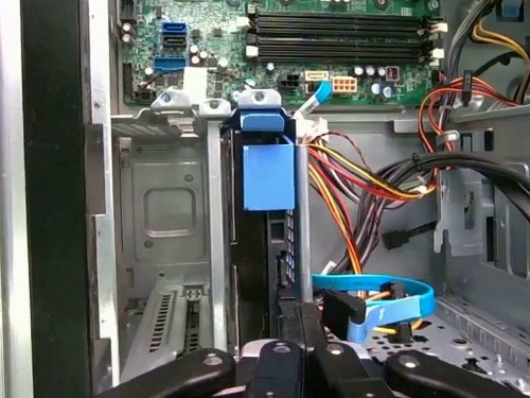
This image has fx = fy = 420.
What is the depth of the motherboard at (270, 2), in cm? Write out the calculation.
Actual span: about 24.0 cm
Endpoints: (119, 2), (439, 2)
Span in the image = 439 - 119 = 320 px
Distance = focal length * actual span / span in the image = 420 * 24.0 / 320 = 31.5 cm
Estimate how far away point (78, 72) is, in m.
0.141
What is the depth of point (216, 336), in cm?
16.9
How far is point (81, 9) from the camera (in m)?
0.143
